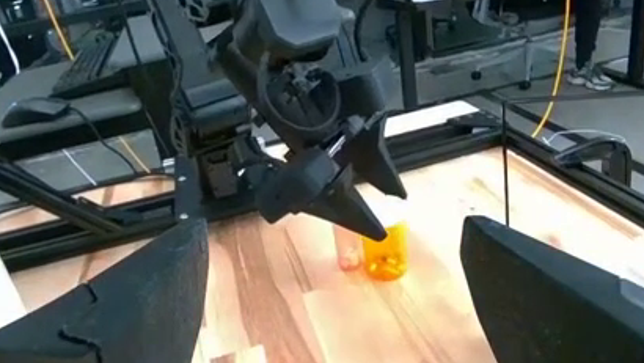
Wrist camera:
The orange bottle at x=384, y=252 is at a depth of 45.1 centimeters.
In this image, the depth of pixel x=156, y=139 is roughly 92.8 centimeters.
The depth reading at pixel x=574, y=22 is 289.5 centimeters.
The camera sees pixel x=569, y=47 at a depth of 315.7 centimeters.
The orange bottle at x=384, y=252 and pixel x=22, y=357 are 41.7 centimeters apart.
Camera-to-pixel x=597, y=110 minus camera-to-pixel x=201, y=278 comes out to 261.8 centimeters.
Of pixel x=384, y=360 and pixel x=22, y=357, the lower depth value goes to pixel x=22, y=357.
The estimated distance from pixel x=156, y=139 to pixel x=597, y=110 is 251.8 centimeters.
